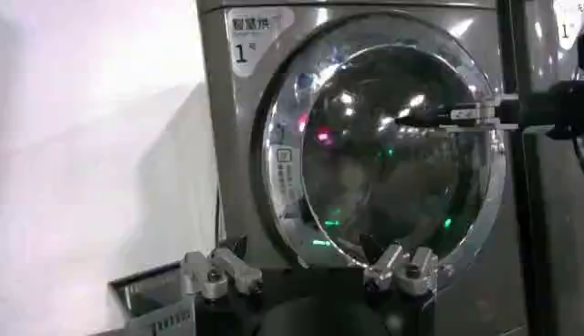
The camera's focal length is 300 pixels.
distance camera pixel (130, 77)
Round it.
42 inches

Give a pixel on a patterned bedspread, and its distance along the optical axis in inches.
Not in view

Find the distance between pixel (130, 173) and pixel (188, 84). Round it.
15 inches

